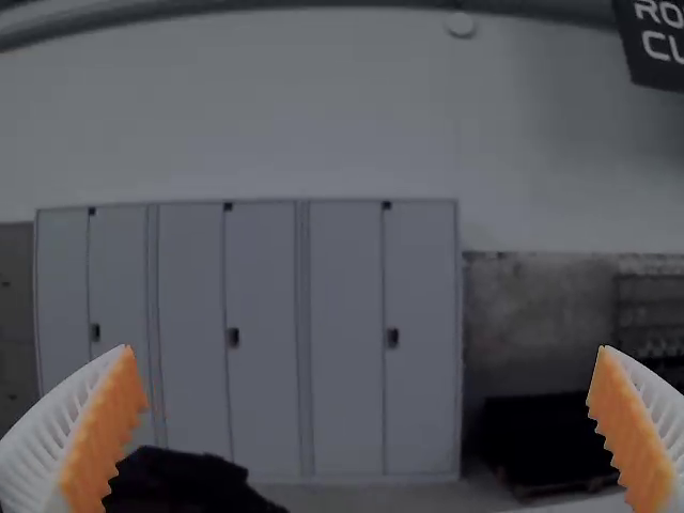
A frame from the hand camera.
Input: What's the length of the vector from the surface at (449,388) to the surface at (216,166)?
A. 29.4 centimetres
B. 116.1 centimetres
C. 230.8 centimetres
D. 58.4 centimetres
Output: C.
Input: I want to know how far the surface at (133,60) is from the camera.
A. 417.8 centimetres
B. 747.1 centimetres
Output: A.
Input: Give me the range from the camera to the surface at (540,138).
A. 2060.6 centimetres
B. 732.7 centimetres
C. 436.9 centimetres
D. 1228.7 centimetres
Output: C.
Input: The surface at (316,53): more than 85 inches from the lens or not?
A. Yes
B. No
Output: A.
